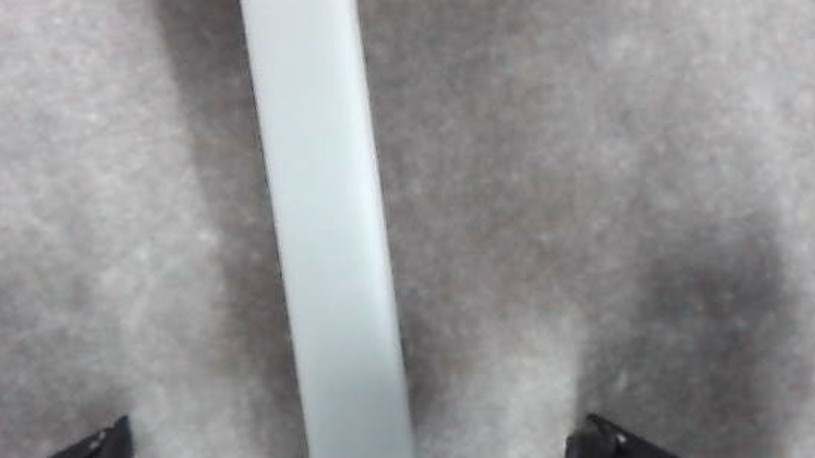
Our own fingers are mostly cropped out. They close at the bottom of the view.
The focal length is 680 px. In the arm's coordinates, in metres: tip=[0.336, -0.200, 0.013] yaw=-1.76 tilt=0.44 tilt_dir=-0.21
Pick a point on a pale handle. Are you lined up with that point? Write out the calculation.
Pale handle: pixel (330, 319)
Going straight down, the gripper lands at: (357, 440)
Error right in the image: about -0.005 m
Error up in the image: about 0.024 m
Image right, in the arm's axes = (cos(yaw), sin(yaw)) = (cos(-1.76), sin(-1.76)) = (-0.188, -0.982)
Image up, in the arm's axes = (-sin(yaw), cos(yaw)) = (0.982, -0.188)
Move = error right * image right + error up * image up = -0.005 * (-0.188, -0.982) + 0.024 * (0.982, -0.188) = (0.025, 0.000) m
Goal = tip + move = (0.336, -0.200) + (0.025, 0.000) = (0.361, -0.200) m
Length of the move = sqrt(0.025^2 + 0.000^2) = 0.025 m
Lined up (within 0.02 m)? 0.025 >= 0.02, so no
